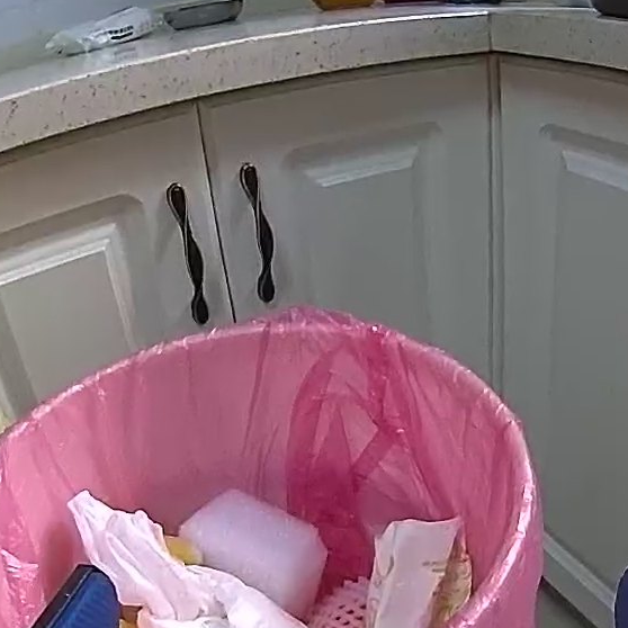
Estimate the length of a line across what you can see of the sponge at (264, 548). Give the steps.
Real size ≈ 7.7 cm
Edge pixels: (199, 510), (319, 581)
Size in pixels = sqrt((319 - 199)^2 + (581 - 510)^2) = 139 px
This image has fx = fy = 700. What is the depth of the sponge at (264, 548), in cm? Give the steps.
Depth = focal length * real size / size in pixels = 700 * 7.7 / 139 = 38.8 cm
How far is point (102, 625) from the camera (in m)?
0.109
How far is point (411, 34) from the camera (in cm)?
54.9
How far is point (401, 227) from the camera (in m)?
0.676
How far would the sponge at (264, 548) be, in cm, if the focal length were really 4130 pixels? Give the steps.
Depth = focal length * real size / size in pixels = 4130 * 7.7 / 139 = 228.8 cm
